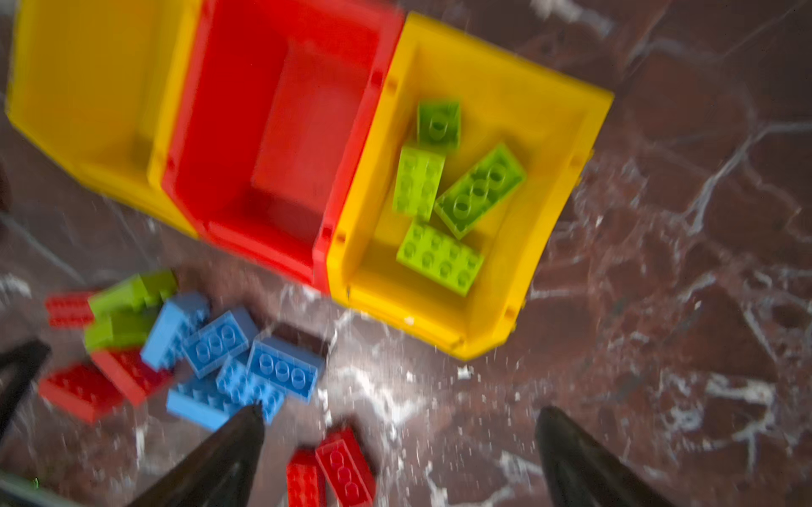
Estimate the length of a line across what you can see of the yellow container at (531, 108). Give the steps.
Real size ≈ 11.9 cm
Opposite edges: (361, 155), (550, 232)
Apparent size = sqrt((550 - 361)^2 + (232 - 155)^2) = 204 px
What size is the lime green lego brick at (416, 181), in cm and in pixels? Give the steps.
Real size ≈ 4.7 cm
Opposite edges: (409, 215), (424, 150)
Apparent size = sqrt((424 - 409)^2 + (215 - 150)^2) = 67 px
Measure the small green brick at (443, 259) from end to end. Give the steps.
Real size ≈ 6.3 cm
Opposite edges: (404, 239), (475, 276)
Apparent size = sqrt((475 - 404)^2 + (276 - 239)^2) = 80 px
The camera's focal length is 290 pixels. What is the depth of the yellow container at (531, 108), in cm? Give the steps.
Depth = focal length * real size / apparent size = 290 * 11.9 / 204 = 16.9 cm
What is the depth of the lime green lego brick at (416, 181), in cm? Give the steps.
Depth = focal length * real size / apparent size = 290 * 4.7 / 67 = 20.3 cm
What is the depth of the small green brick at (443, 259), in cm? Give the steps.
Depth = focal length * real size / apparent size = 290 * 6.3 / 80 = 22.8 cm
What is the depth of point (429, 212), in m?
0.22
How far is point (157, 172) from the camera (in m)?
0.19
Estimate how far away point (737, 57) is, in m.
0.21
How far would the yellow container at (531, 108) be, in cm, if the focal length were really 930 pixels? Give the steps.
Depth = focal length * real size / apparent size = 930 * 11.9 / 204 = 54.2 cm
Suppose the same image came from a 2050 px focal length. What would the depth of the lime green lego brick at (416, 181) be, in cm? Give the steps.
Depth = focal length * real size / apparent size = 2050 * 4.7 / 67 = 143.8 cm
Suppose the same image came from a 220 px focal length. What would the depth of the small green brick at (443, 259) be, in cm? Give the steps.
Depth = focal length * real size / apparent size = 220 * 6.3 / 80 = 17.3 cm
